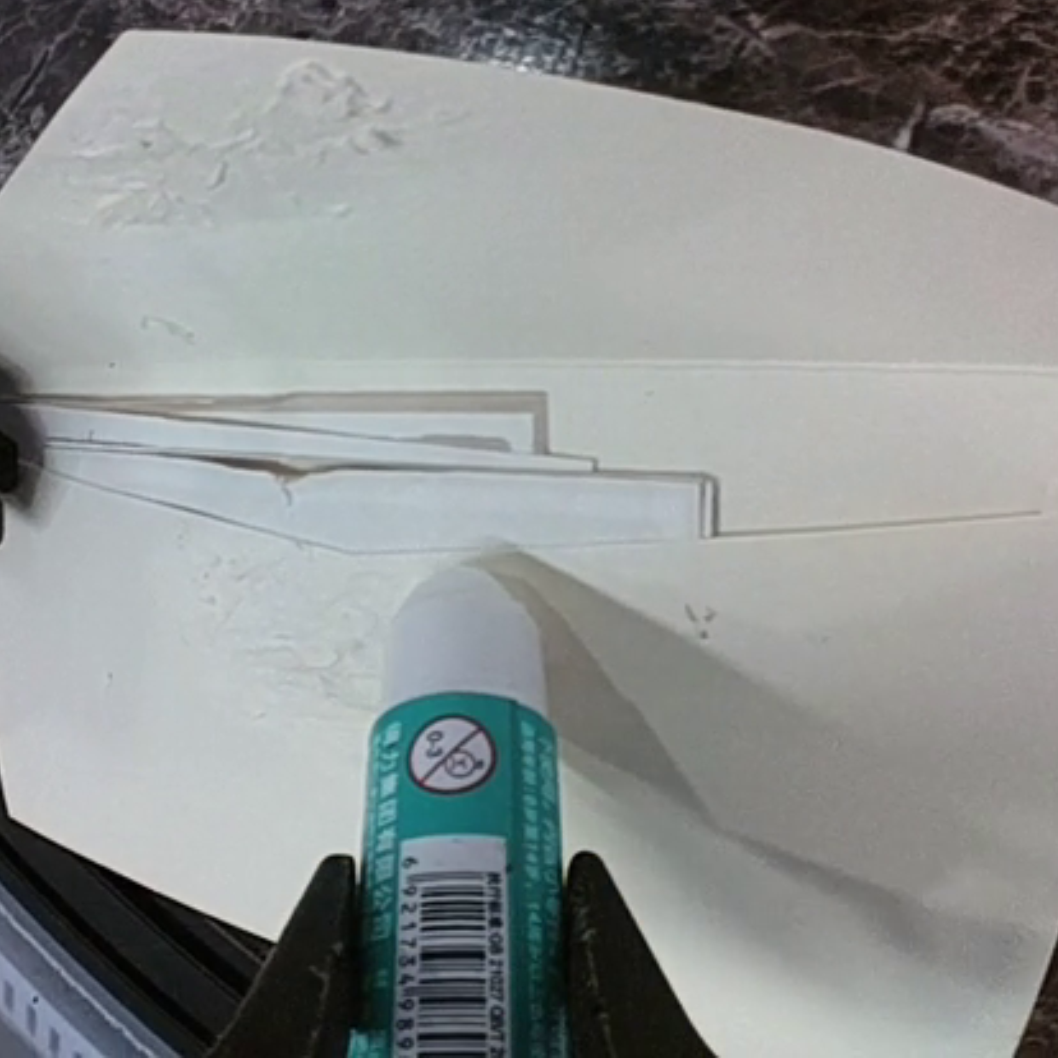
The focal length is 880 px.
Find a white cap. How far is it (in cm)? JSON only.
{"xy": [461, 637], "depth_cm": 10.5}
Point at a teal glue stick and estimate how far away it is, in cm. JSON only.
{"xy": [461, 854], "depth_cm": 8.2}
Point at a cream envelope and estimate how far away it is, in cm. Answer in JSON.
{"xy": [834, 711], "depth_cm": 10.2}
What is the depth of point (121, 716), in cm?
16.2
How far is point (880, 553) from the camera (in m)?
0.098
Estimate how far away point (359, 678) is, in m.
0.134
